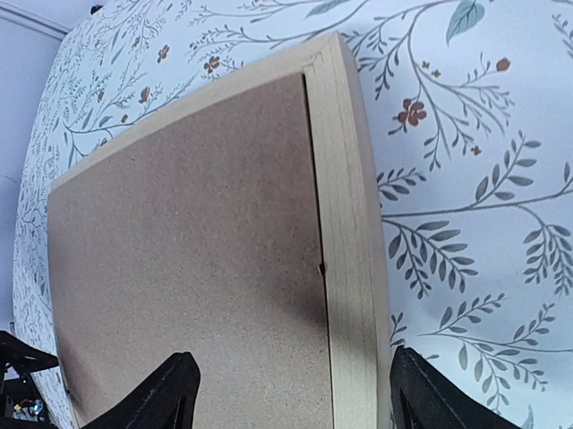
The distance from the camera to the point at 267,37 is 0.167 m.
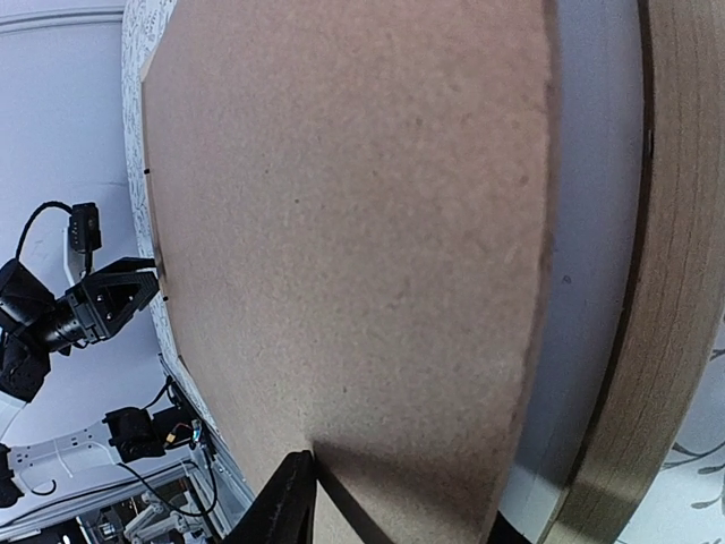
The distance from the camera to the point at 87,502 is 0.623 m.
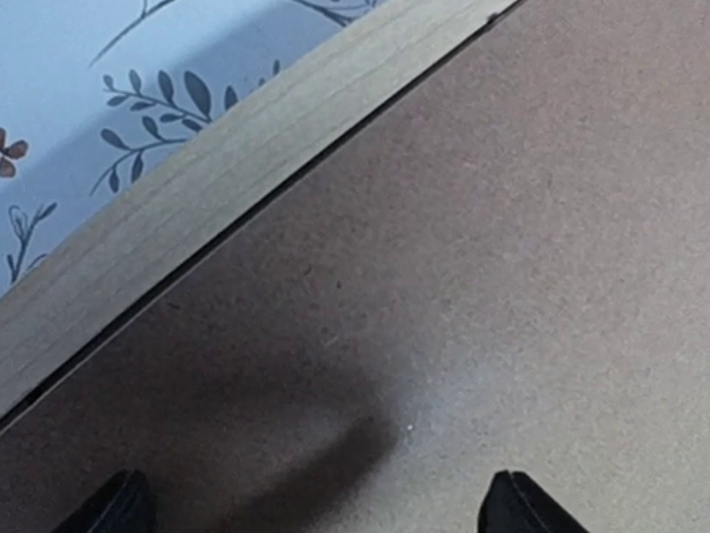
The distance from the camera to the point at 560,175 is 0.131 m.
